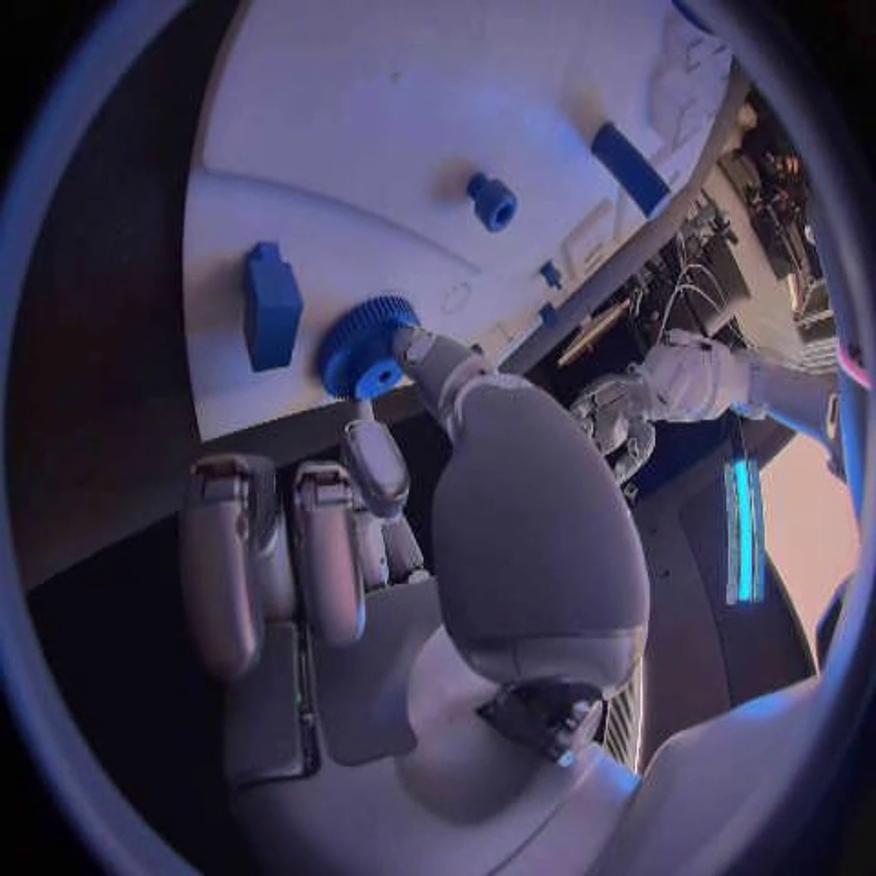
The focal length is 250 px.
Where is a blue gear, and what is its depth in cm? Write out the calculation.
Pixel: (354, 360)
Edge pixels: (328, 391), (411, 308)
Size in pixels = sqrt((411 - 328)^2 + (391 - 308)^2) = 117 px
True size ≈ 5.6 cm
Depth = focal length * true size / size in pixels = 250 * 5.6 / 117 = 12.0 cm
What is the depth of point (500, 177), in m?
0.07
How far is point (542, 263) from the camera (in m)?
0.18
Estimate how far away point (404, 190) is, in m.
0.06
